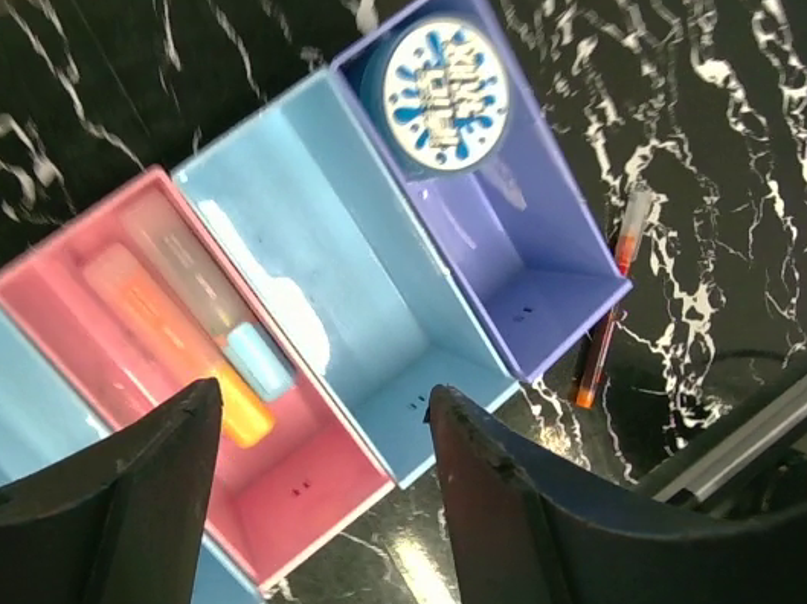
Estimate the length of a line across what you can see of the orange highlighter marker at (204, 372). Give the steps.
Real size ≈ 11.6 cm
Edge pixels: (99, 257), (263, 436)
Size in pixels = √((263 - 99)² + (436 - 257)²) = 243 px
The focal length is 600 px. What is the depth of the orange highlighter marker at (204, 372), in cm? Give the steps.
Depth = focal length × real size / size in pixels = 600 × 11.6 / 243 = 28.6 cm
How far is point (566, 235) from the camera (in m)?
0.301
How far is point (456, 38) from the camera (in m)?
0.241
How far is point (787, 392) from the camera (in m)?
0.458
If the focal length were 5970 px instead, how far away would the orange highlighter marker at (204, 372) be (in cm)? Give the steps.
Depth = focal length × real size / size in pixels = 5970 × 11.6 / 243 = 285.0 cm
